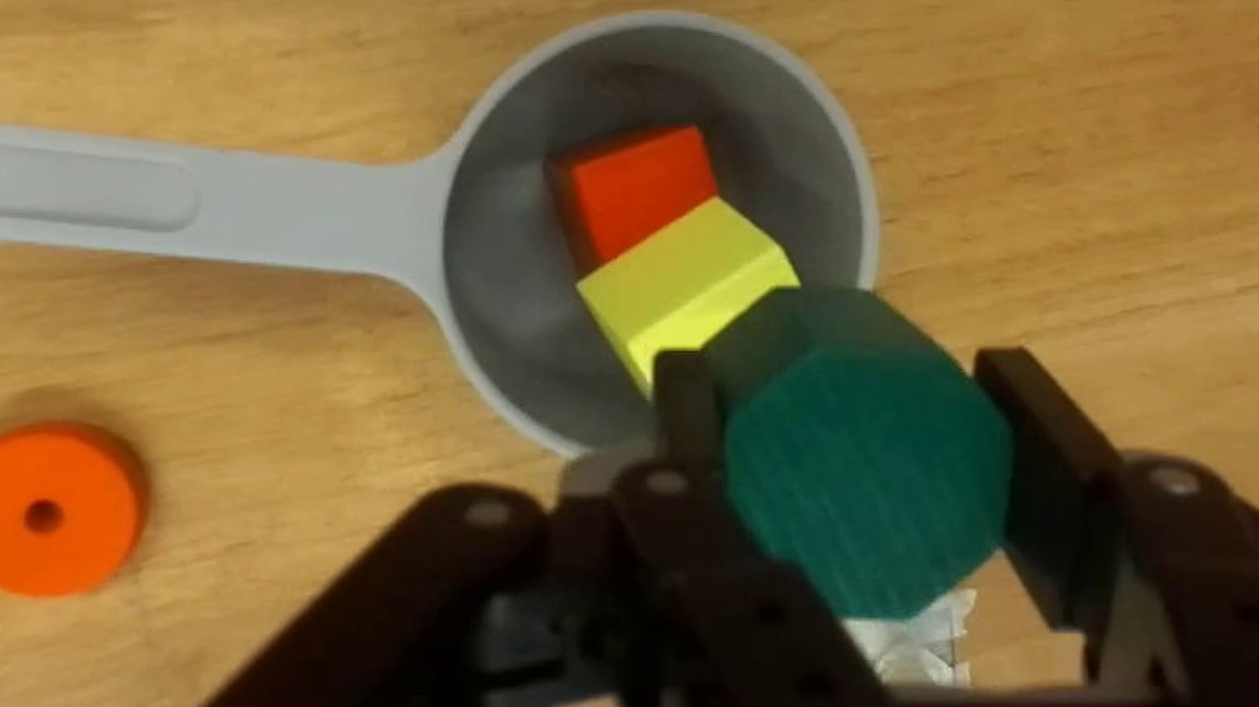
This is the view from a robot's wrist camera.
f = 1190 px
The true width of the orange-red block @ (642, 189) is 2.0 centimeters.
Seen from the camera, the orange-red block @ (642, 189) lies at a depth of 24.1 centimeters.
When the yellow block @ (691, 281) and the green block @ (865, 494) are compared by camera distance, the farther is the yellow block.
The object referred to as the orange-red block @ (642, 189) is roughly 3.1 centimeters long.
